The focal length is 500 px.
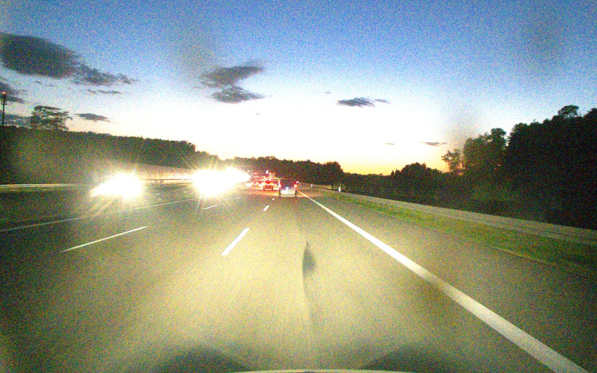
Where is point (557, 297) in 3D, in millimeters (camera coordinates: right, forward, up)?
(3621, 7140, -1547)

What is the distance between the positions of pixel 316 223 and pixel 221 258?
32.1 ft

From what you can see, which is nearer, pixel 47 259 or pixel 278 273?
pixel 278 273

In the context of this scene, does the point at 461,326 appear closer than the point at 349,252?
Yes

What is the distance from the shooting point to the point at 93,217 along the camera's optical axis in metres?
21.1

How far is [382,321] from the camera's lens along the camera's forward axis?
568cm

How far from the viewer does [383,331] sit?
5311 mm

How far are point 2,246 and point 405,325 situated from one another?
10008mm

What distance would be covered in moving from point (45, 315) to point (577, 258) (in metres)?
10.9

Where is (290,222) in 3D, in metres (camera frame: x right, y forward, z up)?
(-0.53, 20.31, -1.50)

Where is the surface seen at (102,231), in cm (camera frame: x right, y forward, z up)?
(-615, 1538, -140)

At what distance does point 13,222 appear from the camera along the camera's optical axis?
17.6 m

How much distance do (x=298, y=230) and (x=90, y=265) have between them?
8588mm

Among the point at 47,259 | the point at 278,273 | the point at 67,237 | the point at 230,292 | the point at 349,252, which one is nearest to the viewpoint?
the point at 230,292

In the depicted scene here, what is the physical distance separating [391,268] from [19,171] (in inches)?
2547

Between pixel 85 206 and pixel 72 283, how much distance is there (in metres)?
18.1

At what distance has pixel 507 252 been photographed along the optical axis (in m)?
12.1

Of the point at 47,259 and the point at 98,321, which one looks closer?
the point at 98,321

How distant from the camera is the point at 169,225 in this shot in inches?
698

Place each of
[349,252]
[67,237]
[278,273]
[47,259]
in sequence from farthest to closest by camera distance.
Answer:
[67,237] > [349,252] > [47,259] > [278,273]

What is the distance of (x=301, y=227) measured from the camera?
60.0 ft

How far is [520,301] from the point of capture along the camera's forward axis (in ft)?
22.8

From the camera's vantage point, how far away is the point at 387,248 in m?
12.5
